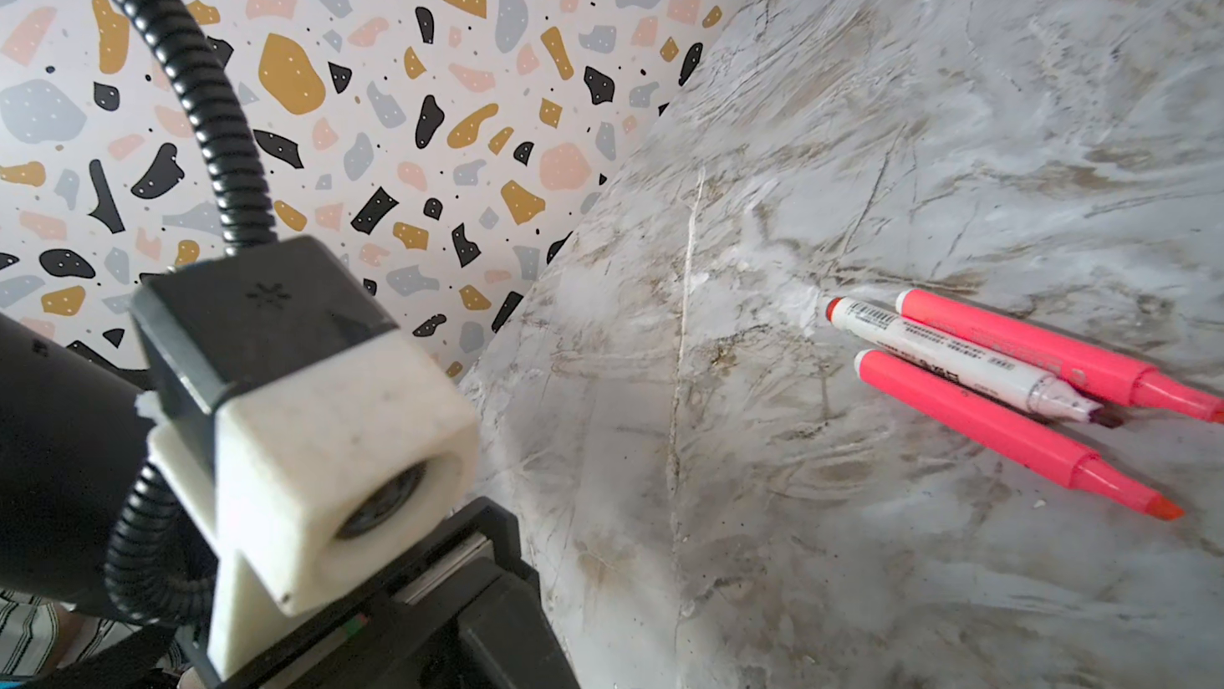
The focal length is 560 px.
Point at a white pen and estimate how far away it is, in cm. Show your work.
Location: (951, 362)
Opposite edges: (834, 302), (1092, 417)
Apparent size = √((1092 − 834)² + (417 − 302)²) = 282 px
Real size ≈ 11.5 cm
Depth = focal length × real size / apparent size = 560 × 11.5 / 282 = 22.8 cm
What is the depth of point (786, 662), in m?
0.238
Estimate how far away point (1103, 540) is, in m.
0.184
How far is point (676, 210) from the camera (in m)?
0.489
